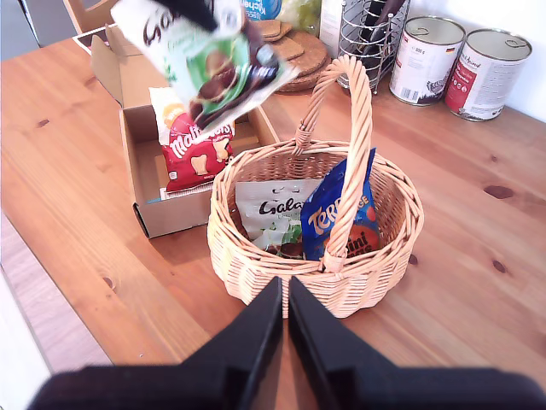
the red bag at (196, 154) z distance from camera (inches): 20
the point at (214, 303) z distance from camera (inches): 17
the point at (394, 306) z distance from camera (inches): 17
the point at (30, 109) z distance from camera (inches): 27
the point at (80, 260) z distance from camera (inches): 19
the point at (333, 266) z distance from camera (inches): 13
